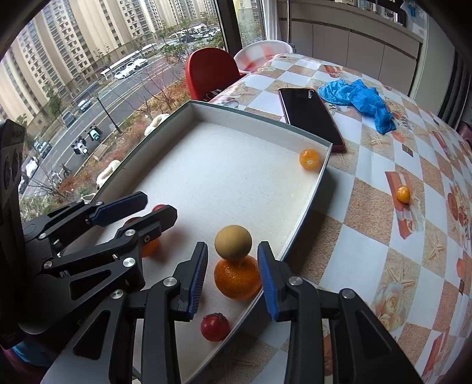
Passing an item from the spot of the phone to the spot of the red fruit near 215,328, which image direction does it move: left or right?
Options: right | left
Answer: left
Listing them right to left as the camera sees them, which should I name first, the round yellow-brown fruit near 233,242 or the phone?
Options: the round yellow-brown fruit | the phone
Answer: the phone
Would the round yellow-brown fruit near 233,242 need a longer hook than the phone to pull it in to the camera?
Options: no | yes
Answer: no
